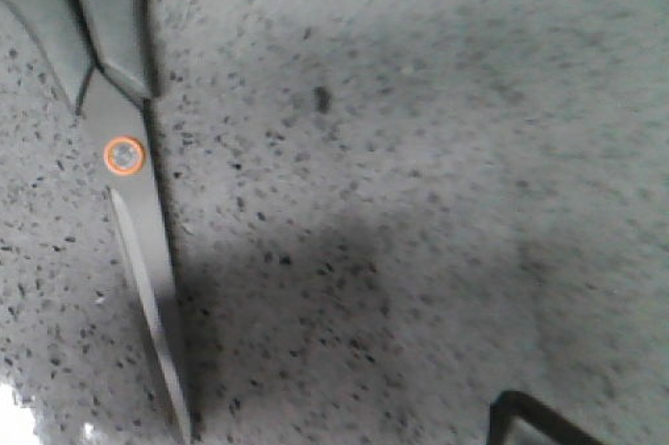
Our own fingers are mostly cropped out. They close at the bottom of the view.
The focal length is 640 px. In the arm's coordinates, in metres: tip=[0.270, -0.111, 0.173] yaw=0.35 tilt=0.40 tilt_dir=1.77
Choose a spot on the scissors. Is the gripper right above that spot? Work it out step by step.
Scissors: pixel (79, 5)
Spot straight below the gripper: (238, 378)
Gap right in the image ≈ -0.041 m
Gap up in the image ≈ 0.106 m
Image right, in the arm's axes = (cos(yaw), sin(yaw)) = (cos(0.35), sin(0.35)) = (0.939, 0.343)
Image up, in the arm's axes = (-sin(yaw), cos(yaw)) = (-0.343, 0.939)
Move = gap right × image right + gap up × image up = -0.041 × (0.939, 0.343) + 0.106 × (-0.343, 0.939) = (-0.075, 0.085) m
New position = tip + move = (0.270, -0.111) + (-0.075, 0.085) = (0.195, -0.026) m
Length of the move = √((-0.075)² + 0.085²) = 0.113 m
Lined up (within 0.02 m)? 0.113 ≥ 0.02, so no
